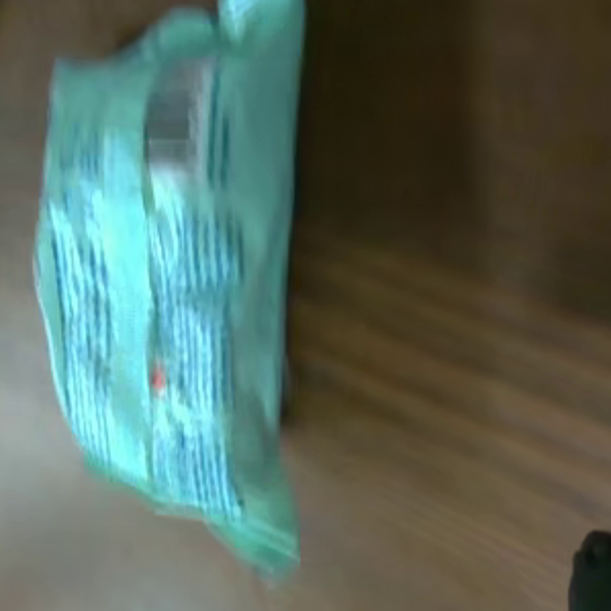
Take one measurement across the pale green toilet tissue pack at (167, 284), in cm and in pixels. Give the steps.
Real span ≈ 11.6 cm
Opposite edges: (165, 512), (171, 16)
Apparent span = √((171 - 165)² + (512 - 16)²) = 496 px
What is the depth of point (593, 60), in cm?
11.5
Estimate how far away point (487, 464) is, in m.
0.14
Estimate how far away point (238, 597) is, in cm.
20.3
